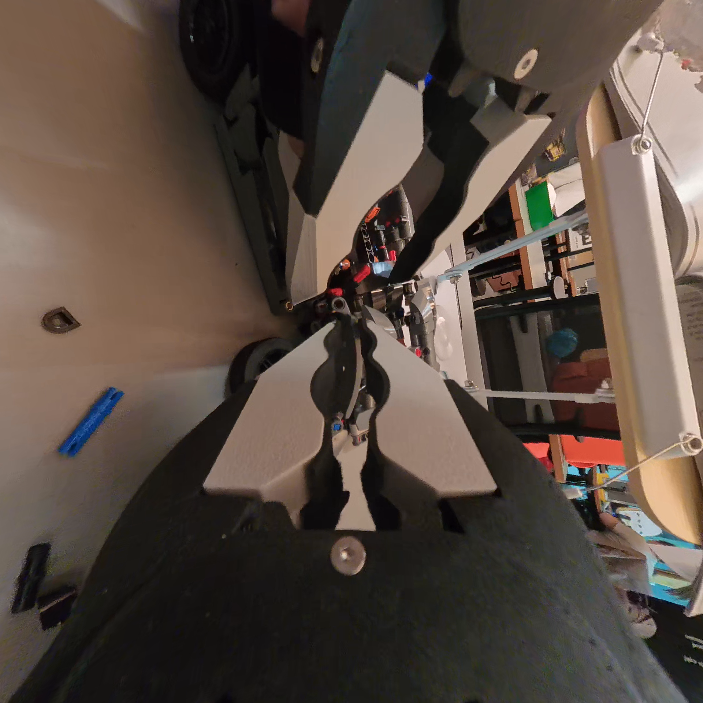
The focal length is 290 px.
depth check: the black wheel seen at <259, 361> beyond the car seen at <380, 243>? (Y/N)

N

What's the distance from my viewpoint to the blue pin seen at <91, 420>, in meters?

0.101 meters

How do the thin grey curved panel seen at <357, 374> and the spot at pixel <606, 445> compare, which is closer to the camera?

the thin grey curved panel seen at <357, 374>

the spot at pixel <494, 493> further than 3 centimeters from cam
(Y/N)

Y

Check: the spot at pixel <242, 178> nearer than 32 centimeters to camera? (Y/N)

Y

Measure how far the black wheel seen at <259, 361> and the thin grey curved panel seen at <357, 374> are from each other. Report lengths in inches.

1.9 inches

